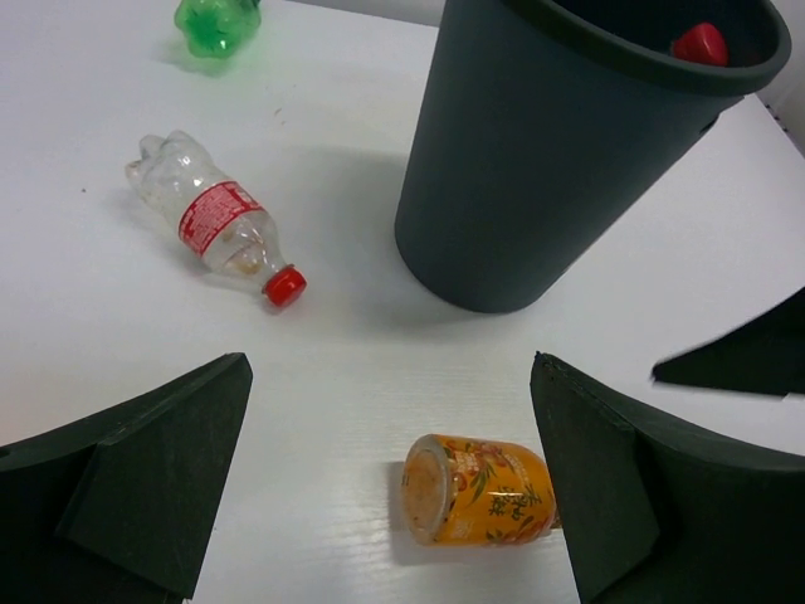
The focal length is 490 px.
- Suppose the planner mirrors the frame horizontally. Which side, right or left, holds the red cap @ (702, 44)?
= left
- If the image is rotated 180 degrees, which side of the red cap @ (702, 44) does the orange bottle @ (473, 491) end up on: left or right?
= right
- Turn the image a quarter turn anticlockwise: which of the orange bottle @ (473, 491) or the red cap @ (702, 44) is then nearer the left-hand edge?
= the red cap
